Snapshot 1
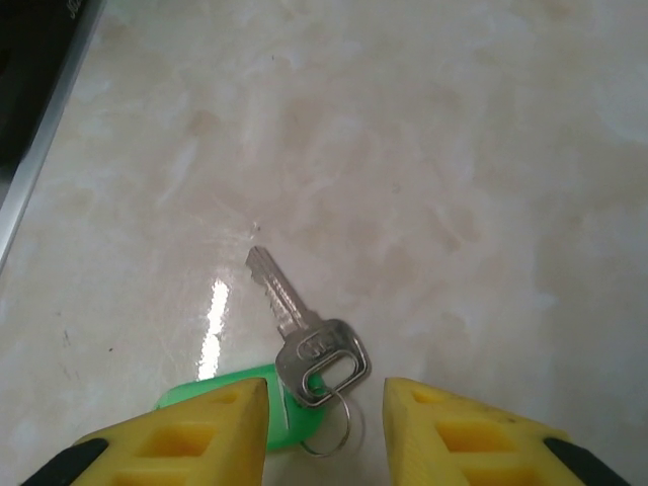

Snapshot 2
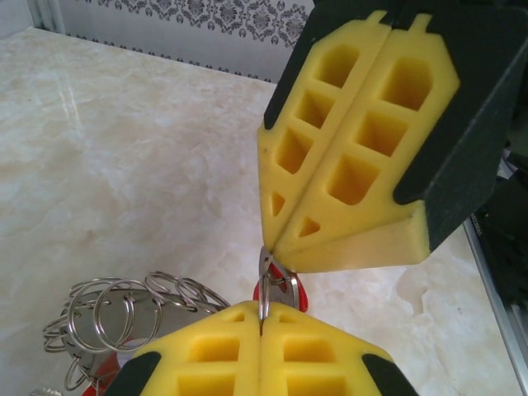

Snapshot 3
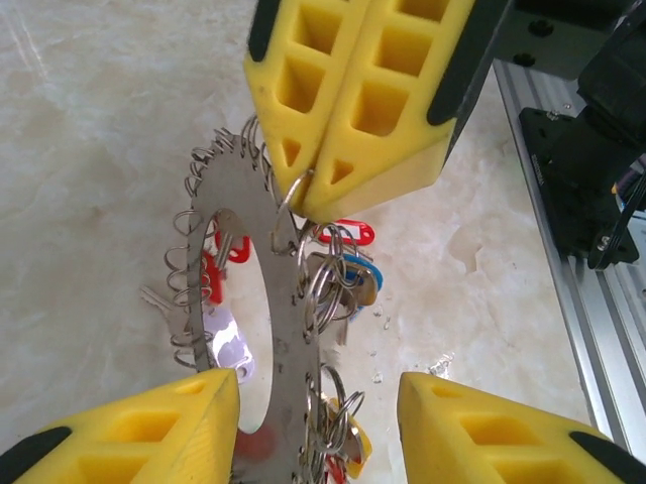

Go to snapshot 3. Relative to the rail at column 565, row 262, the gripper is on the left.
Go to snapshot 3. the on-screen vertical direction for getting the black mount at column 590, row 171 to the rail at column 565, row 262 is down
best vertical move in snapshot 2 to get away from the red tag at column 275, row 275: down
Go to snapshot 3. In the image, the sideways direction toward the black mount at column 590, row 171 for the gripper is right.
